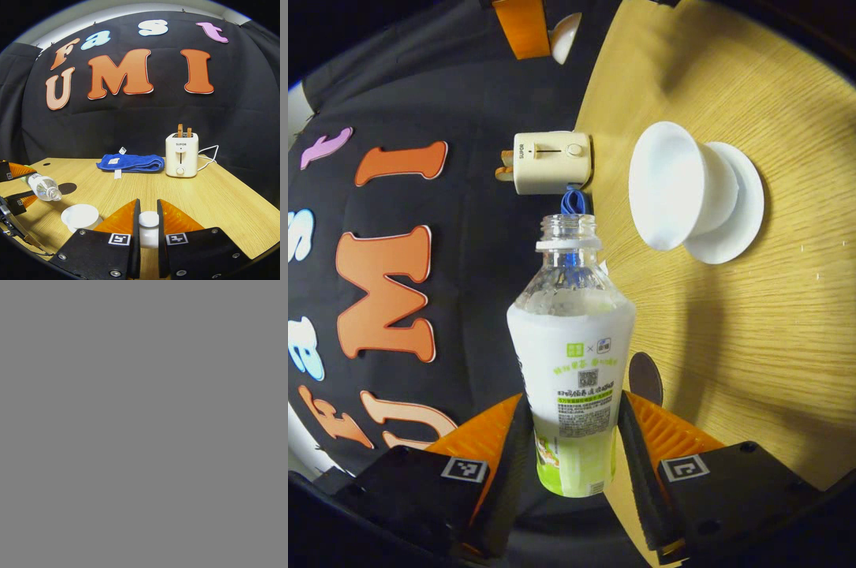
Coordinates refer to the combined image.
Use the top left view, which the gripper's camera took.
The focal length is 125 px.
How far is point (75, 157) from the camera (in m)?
0.745
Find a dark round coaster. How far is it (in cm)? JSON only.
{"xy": [67, 188], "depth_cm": 38.0}
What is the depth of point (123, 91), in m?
0.580
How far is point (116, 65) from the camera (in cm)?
53.2
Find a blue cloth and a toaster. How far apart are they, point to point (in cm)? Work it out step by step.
Blue cloth: pixel (131, 163), depth ≈ 56.9 cm
Toaster: pixel (181, 155), depth ≈ 42.2 cm
Gap across the image ≈ 20.1 cm
Depth gap = 56.9 - 42.2 = 14.7 cm
Distance = √(gap across the image² + depth gap²) = √(20.1² + 14.7²) = 24.9 cm
